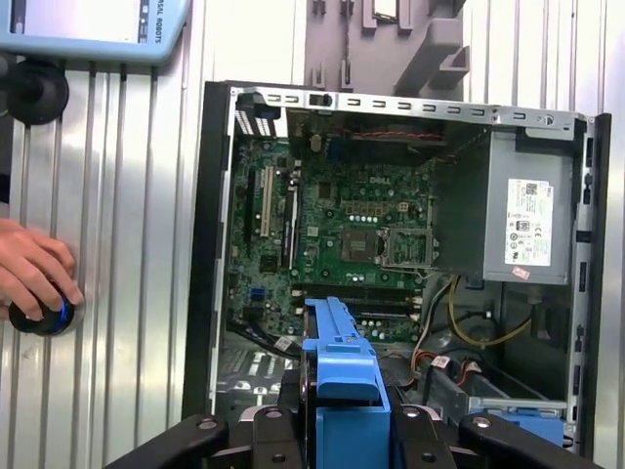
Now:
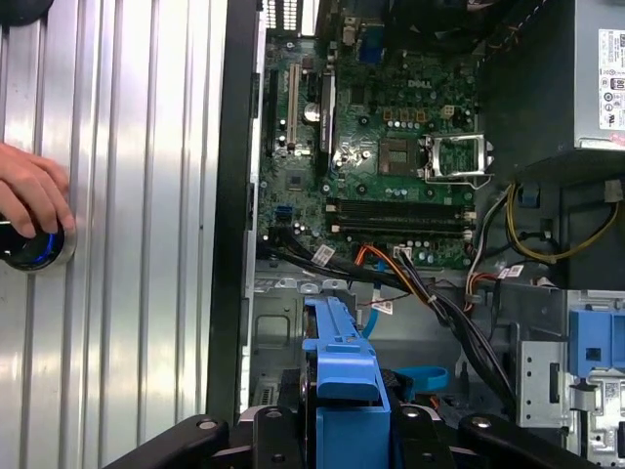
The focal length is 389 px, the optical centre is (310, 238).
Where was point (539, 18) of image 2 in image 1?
[470, 151]
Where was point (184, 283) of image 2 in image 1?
[174, 348]
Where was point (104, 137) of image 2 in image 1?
[109, 222]
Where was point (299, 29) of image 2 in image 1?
[273, 134]
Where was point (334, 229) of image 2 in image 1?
[298, 311]
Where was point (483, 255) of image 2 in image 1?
[430, 332]
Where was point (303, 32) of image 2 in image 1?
[278, 135]
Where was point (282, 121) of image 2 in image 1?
[257, 214]
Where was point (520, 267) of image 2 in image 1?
[448, 358]
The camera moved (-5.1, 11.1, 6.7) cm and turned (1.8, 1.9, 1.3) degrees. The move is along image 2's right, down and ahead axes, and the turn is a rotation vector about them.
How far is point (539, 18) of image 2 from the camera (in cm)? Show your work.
Same point in image 1: (470, 151)
Lens distortion: small
With the camera's turn undone = (470, 151) rotated by (-1.8, -1.9, -1.3) degrees = (452, 161)
Disparity in y = 161 - 18 = 143 px
Pixels from centre = 161 - 238 = -77 px
Depth = (focal length * move down - pixels from centre * move ahead) / disparity = (389 * 11.1 - (-77) * 6.7) / 143 = (4317.9 - (-515.9)) / 143 = 4833.8 / 143 = 33.8 cm
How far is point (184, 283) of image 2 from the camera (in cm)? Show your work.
Same point in image 1: (174, 348)
Lens distortion: small
With the camera's turn undone = (174, 348) rotated by (-1.8, -1.9, -1.3) degrees = (161, 366)
Disparity in y = 366 - 283 = 83 px
Pixels from centre = 366 - 238 = 128 px
Depth = (focal length * move down - pixels from centre * move ahead) / disparity = (389 * 11.1 - 128 * 6.7) / 83 = (4317.9 - 857.6) / 83 = 3460.3 / 83 = 41.7 cm
